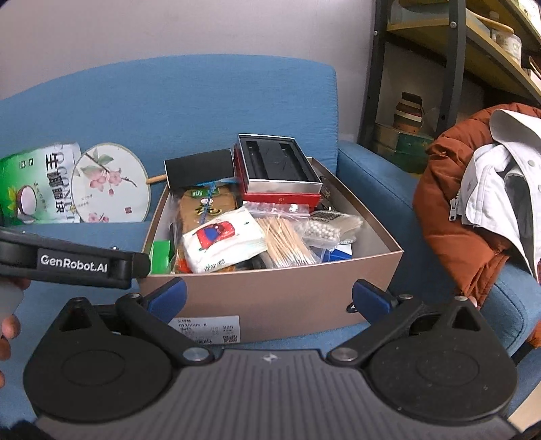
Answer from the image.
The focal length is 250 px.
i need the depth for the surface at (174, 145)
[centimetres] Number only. 45.0
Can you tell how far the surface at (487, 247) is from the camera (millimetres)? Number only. 188
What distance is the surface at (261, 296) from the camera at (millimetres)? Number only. 225
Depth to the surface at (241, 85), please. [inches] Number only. 17.8
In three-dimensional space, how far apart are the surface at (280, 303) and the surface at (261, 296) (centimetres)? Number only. 2.3
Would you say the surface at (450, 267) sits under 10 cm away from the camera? No
